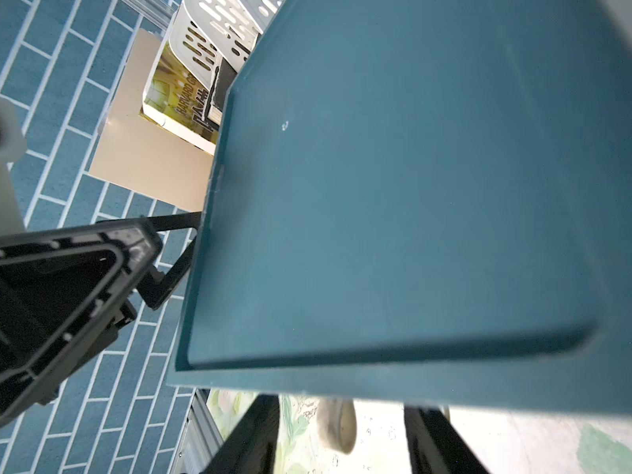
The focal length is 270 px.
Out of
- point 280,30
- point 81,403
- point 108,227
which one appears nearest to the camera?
point 108,227

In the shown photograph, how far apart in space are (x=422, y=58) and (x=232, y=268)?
10.2cm

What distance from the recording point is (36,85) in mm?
498

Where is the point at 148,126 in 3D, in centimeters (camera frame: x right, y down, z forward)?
(-27.6, -16.9, 46.6)

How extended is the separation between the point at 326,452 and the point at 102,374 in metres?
0.509

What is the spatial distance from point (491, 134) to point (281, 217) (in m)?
0.072

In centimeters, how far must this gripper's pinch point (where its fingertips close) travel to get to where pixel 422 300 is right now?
6.1

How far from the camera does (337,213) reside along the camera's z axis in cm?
7.9

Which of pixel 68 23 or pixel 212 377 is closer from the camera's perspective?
pixel 212 377

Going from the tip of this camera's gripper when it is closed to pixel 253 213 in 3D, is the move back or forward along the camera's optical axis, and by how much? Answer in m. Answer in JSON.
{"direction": "forward", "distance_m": 0.030}

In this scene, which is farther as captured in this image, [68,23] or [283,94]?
[68,23]

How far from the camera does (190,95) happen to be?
1.356 feet

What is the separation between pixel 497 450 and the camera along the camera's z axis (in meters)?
0.198

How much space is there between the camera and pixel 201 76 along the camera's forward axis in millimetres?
423

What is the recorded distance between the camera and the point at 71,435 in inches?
21.47

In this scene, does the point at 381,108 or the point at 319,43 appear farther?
the point at 319,43

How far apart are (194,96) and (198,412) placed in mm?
615

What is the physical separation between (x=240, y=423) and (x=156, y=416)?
74.0 centimetres

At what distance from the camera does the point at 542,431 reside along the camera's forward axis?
0.596 feet

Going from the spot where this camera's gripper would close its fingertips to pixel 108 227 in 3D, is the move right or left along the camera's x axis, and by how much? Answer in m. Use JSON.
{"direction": "left", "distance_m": 0.091}

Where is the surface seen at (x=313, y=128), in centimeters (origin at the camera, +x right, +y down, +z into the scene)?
(0.0, -3.9, 10.5)

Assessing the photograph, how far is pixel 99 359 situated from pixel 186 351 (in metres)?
0.597

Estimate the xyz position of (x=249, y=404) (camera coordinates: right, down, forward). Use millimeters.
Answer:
(-118, 283, 481)

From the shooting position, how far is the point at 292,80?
5.24 inches

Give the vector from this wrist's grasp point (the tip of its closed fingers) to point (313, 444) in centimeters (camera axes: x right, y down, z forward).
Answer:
(-1.0, 20.0, 24.8)

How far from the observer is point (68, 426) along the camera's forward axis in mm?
542

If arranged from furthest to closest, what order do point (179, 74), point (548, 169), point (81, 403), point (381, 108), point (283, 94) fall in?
point (81, 403), point (179, 74), point (283, 94), point (381, 108), point (548, 169)
